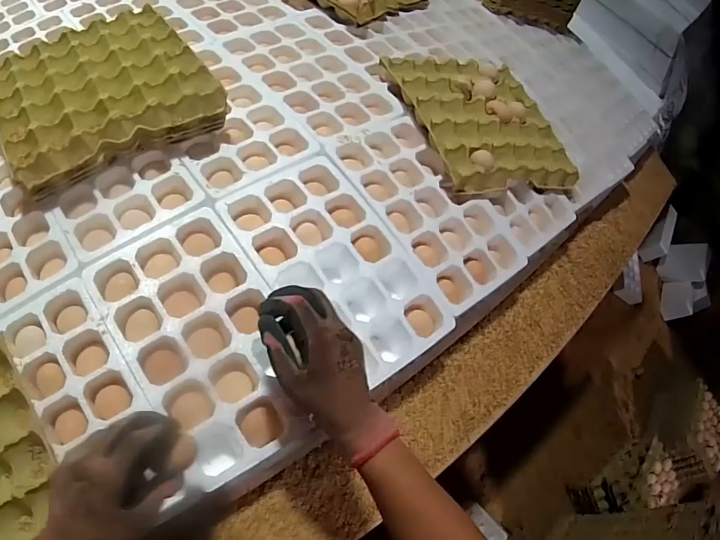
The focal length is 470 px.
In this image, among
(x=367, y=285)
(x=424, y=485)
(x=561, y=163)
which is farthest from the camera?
(x=561, y=163)

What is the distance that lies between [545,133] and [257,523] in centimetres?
78.0

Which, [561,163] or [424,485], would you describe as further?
[561,163]

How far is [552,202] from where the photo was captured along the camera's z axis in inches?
29.61

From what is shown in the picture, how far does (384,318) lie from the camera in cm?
56.4

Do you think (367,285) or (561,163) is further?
(561,163)

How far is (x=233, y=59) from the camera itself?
703mm

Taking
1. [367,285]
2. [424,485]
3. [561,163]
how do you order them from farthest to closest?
[561,163] → [367,285] → [424,485]

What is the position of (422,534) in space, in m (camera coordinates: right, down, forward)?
(0.065, 0.203, 0.330)

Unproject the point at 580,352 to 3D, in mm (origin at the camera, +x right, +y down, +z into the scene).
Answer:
(850, 262, 1592)

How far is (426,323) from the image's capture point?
1.966 feet

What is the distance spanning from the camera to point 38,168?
451 mm

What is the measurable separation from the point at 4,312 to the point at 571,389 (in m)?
1.71

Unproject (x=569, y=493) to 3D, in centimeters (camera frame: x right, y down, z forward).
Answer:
(83.2, 73.5, 144.2)

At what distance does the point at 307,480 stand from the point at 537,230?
51.2 cm

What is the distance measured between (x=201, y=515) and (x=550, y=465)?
4.584 feet

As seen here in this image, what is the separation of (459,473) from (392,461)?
3.519ft

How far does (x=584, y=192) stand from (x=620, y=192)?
0.27m

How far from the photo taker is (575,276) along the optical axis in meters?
0.79

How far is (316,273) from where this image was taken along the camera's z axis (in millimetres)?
563

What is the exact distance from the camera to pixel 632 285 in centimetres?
173.8

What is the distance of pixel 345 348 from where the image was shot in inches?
15.32
